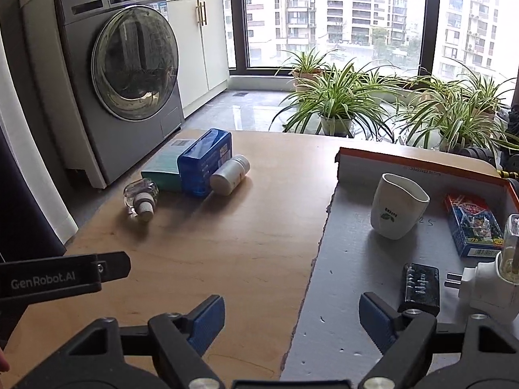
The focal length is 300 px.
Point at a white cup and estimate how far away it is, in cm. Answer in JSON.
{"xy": [396, 207], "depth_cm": 27.7}
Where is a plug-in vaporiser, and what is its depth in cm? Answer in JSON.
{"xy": [503, 279], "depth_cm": 19.6}
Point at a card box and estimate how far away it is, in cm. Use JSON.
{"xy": [473, 225], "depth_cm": 29.4}
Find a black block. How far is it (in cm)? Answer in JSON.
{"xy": [420, 287], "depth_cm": 23.7}
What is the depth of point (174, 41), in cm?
108.7
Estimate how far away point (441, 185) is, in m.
0.344
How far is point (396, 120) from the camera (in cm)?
128.5
